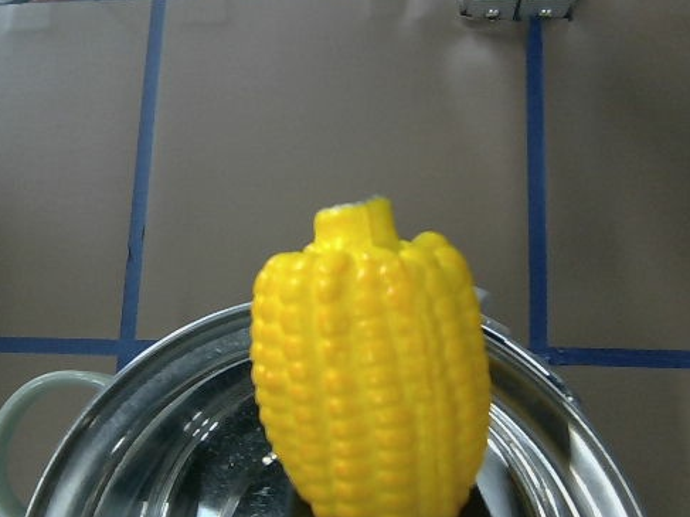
**Depth of the point at (153,135) from the viewer?**
0.421 meters

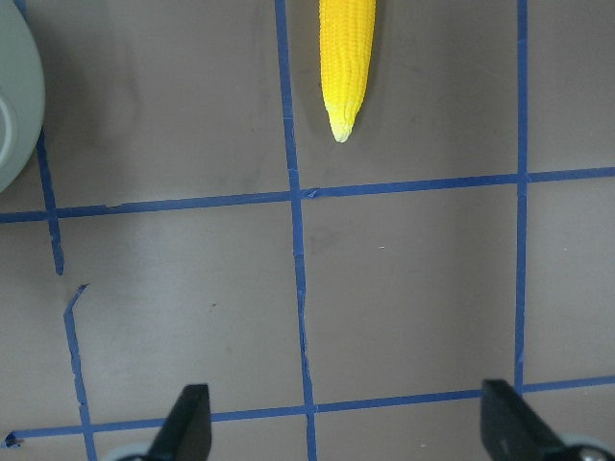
**Depth of the point at (32,78) from the viewer?**
0.388 meters

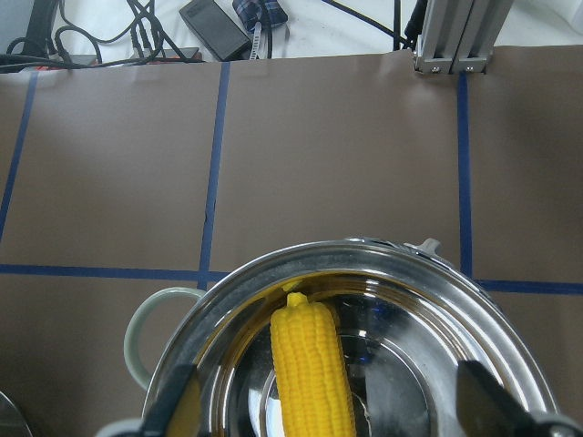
**Depth of the point at (235,404) from the viewer?**
0.310 meters

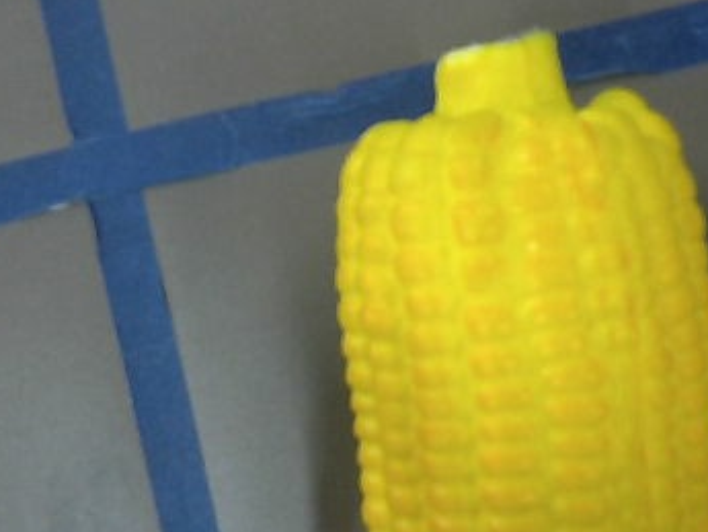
**Depth of the point at (419,233) from the viewer?**
0.112 meters

